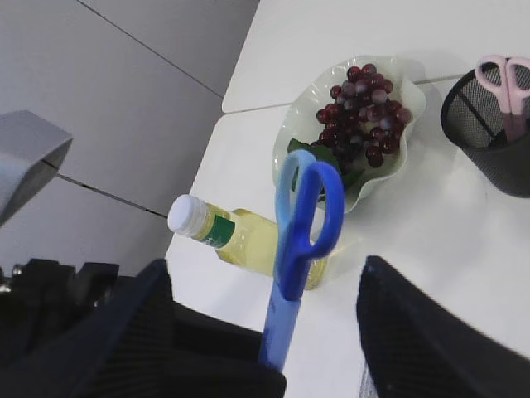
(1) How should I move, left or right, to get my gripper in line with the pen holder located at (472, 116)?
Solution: right
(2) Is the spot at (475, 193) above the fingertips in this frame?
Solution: yes
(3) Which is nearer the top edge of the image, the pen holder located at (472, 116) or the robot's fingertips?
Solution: the pen holder located at (472, 116)
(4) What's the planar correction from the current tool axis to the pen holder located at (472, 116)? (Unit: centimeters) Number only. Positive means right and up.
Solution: [20.1, -2.8]
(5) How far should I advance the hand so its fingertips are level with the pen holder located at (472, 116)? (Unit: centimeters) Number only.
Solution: 26.9
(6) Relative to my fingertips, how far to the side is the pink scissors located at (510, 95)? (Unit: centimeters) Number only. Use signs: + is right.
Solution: 20.5
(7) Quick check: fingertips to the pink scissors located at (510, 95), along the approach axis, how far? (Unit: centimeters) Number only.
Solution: 22.6
